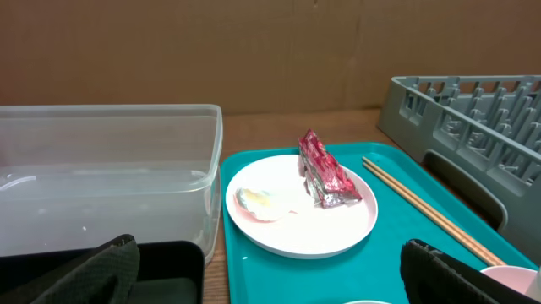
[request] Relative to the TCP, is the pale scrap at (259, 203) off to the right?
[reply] No.
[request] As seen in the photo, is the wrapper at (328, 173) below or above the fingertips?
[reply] Above.
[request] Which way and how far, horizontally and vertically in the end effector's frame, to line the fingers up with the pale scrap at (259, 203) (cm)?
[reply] 1.3 cm to the left, then 10.7 cm down.
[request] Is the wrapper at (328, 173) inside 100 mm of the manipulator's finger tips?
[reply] No.
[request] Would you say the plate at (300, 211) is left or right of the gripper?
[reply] Right.
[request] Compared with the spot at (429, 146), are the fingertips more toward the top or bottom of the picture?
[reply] Bottom.
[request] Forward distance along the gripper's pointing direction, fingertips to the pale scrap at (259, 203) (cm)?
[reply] 17.2 cm.
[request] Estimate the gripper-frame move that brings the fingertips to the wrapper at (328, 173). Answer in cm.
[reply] 7.5 cm to the right, then 11.0 cm down, then 24.1 cm forward.
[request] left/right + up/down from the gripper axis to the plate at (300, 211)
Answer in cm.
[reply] 3.7 cm to the right, then 14.5 cm down.
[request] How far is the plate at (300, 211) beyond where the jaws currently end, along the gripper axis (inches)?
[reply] 8.1 in.
